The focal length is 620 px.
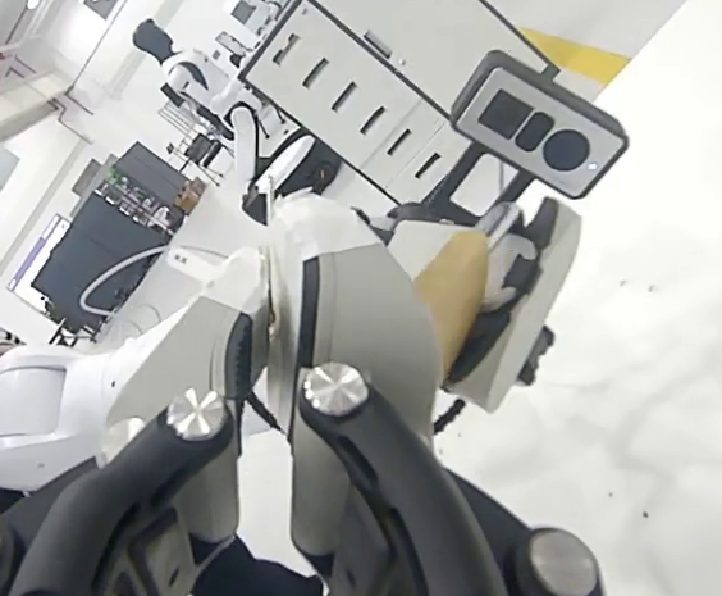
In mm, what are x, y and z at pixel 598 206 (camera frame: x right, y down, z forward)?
(178, -70, 495)

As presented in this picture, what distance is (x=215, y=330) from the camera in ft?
0.362

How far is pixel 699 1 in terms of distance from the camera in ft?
1.753

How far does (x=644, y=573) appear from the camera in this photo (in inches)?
12.42

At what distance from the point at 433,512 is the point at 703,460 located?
293mm

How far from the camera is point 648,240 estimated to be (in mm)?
436

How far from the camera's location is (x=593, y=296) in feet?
1.469

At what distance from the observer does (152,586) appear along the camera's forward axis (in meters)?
0.084

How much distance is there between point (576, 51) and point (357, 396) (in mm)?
2563

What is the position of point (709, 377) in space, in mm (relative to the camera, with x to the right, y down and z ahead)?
(175, 39, 347)

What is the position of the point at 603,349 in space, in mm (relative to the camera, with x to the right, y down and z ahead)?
(149, 30, 416)

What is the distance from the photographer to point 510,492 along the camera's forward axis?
40.9 centimetres

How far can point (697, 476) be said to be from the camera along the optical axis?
32.3 cm

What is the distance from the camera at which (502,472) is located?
0.425m

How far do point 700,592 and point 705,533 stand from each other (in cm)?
2.6
